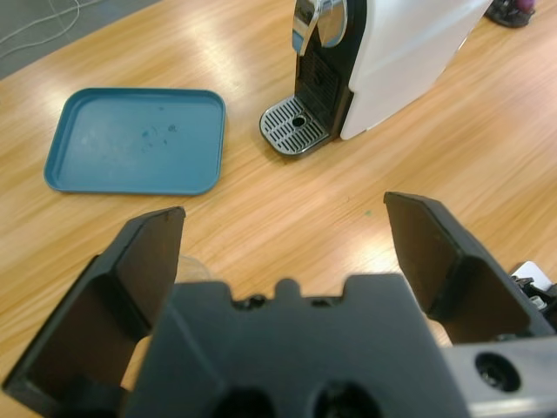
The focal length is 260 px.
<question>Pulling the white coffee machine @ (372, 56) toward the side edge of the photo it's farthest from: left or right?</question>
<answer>left</answer>
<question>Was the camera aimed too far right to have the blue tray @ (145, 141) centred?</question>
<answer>yes</answer>
